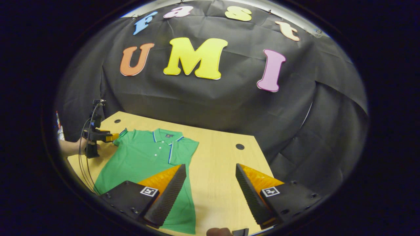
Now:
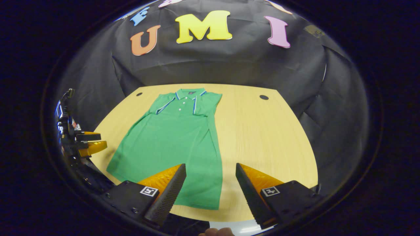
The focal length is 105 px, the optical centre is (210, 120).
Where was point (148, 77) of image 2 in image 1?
[128, 104]
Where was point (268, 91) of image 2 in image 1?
[245, 138]
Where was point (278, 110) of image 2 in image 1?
[252, 160]
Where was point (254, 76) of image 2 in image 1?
[234, 121]
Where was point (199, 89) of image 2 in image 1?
[177, 133]
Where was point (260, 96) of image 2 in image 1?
[236, 145]
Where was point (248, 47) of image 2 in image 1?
[234, 92]
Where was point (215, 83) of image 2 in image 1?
[193, 125]
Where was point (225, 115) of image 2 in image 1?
[198, 168]
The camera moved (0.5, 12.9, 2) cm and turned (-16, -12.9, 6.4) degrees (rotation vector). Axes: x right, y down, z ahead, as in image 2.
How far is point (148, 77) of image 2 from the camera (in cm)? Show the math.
In image 1: (128, 104)
Lens distortion: too large to triangulate
Estimated depth ≈ 68.2 cm
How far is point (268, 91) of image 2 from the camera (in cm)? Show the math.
In image 1: (245, 138)
Lens distortion: too large to triangulate
Estimated depth ≈ 59.7 cm
